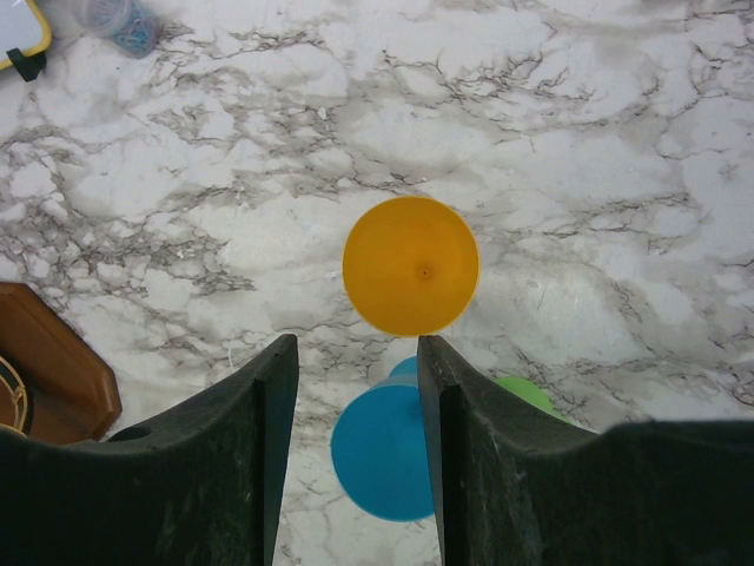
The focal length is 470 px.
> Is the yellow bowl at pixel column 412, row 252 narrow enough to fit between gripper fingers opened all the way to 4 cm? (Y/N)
N
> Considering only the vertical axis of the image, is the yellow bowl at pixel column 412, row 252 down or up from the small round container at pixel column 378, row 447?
up
